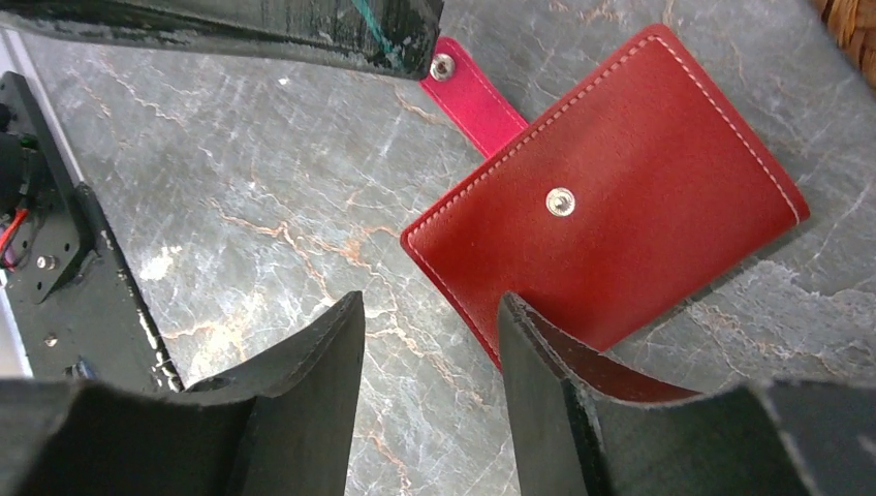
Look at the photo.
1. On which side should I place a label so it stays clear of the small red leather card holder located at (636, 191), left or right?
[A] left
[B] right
A
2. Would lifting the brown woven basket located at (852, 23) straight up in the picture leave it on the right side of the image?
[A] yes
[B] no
A
